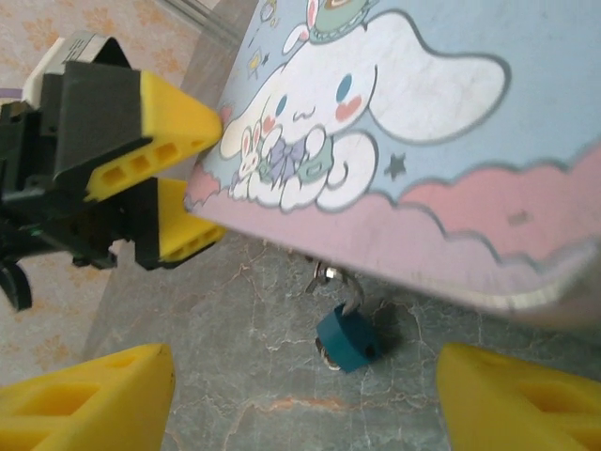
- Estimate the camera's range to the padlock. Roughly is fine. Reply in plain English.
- 0.14 m.
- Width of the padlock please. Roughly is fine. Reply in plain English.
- It's about 0.02 m across.
